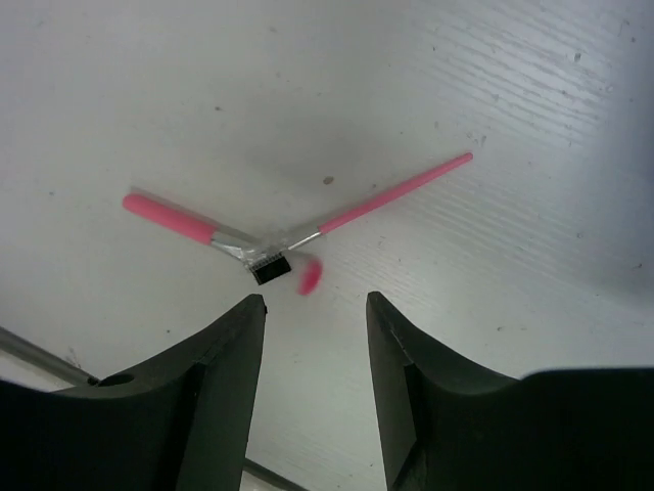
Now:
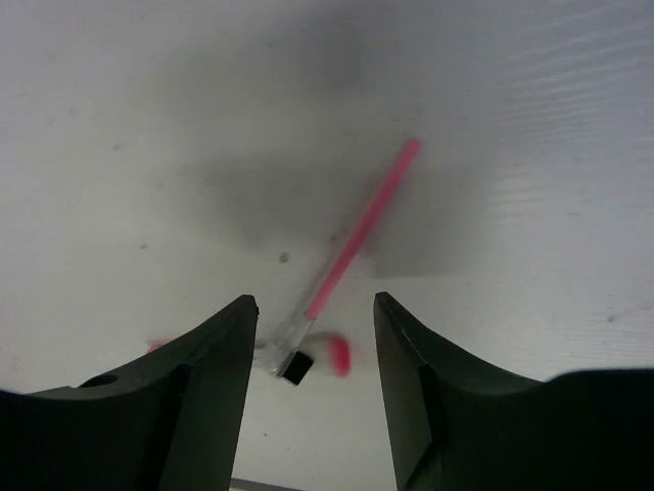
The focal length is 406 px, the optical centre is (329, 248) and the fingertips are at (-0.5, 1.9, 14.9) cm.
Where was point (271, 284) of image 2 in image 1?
[300, 196]
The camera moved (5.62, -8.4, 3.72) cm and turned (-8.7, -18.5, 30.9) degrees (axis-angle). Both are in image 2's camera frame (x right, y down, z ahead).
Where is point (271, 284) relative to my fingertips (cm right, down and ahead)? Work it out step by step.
Match in image 1: (300, 196)
Lens distortion: small
Without the rotation = (300, 196) rotated by (8.7, 18.5, -30.9) degrees = (387, 121)
Disparity in y = 121 - 284 = -163 px
Pixels from centre = 121 - 248 = -127 px
Depth = (focal length · move down - pixels from centre · move ahead) / disparity = (406 · (-8.4) - (-127) · 3.72) / (-163) = (-3410.4 - (-472.44)) / (-163) = -2937.96 / (-163) = 18.0 cm
Right of the camera = (x - centre x) · depth / focal length = (271 - 329) · 18.0 / 406 = -2.6 cm
Down from the camera = (y - centre y) · depth / focal length = (284 - 248) · 18.0 / 406 = 1.6 cm
From the fingertips = (right, down, depth) - fingertips = (-2.6, 1.6, 18.0) - (-0.5, 1.9, 14.9) = (-2.1, -0.3, 3.1) cm
Between the fingers? no
